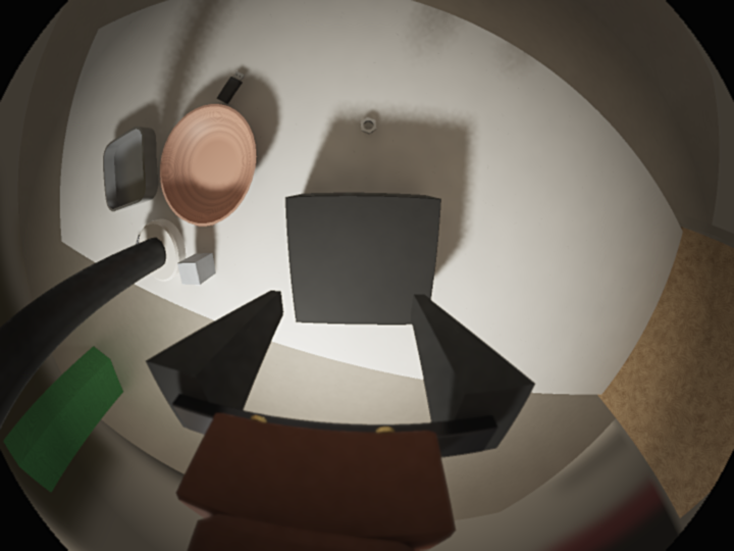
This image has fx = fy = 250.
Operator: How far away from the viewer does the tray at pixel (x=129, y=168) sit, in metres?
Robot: Depth: 0.239 m.
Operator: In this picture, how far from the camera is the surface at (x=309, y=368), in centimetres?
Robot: About 136.3 cm from the camera.
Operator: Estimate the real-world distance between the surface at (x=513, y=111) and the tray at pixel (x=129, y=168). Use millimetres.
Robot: I'd say 543 mm.
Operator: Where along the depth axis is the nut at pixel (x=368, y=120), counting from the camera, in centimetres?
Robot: Roughly 23.5 cm.
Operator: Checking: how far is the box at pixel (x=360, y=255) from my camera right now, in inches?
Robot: That's 9.0 in.
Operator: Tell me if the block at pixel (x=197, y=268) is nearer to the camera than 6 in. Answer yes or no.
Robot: No.
